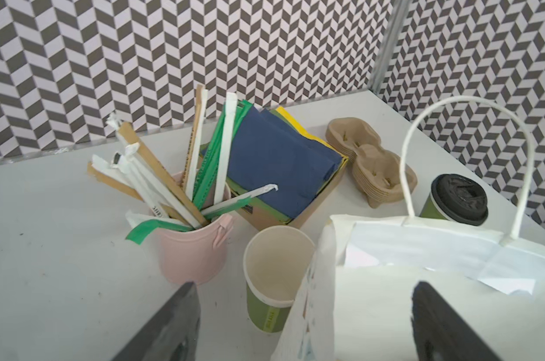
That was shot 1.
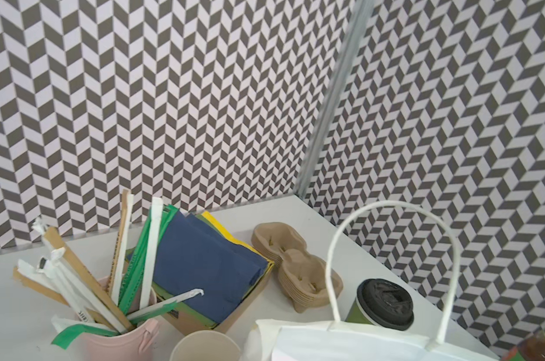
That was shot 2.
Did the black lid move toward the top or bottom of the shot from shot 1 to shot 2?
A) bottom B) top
A
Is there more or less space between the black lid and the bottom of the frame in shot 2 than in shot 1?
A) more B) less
B
